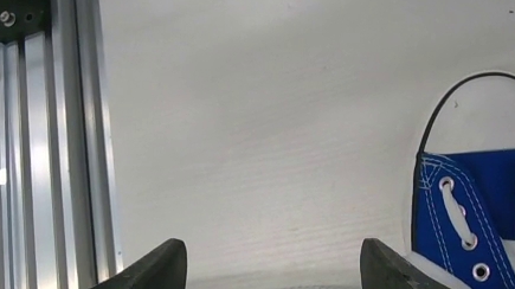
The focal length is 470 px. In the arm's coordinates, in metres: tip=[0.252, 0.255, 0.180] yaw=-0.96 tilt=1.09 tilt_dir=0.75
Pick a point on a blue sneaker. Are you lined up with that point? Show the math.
Blue sneaker: pixel (490, 231)
Going straight down, the gripper lands at: (338, 268)
Gap right in the image ~ 0.087 m
Gap up in the image ~ 0.017 m
Image right, in the arm's axes = (cos(yaw), sin(yaw)) = (cos(-0.96), sin(-0.96)) = (0.574, -0.819)
Image up, in the arm's axes = (-sin(yaw), cos(yaw)) = (0.819, 0.574)
Move = gap right * image right + gap up * image up = 0.087 * (0.574, -0.819) + 0.017 * (0.819, 0.574) = (0.064, -0.061) m
Target = tip + move = (0.252, 0.255) + (0.064, -0.061) = (0.316, 0.194) m
Distance to move = sqrt(0.064**2 + (-0.061)**2) = 0.088 m
Lined up (within 0.02 m)? 0.088 >= 0.02, so no
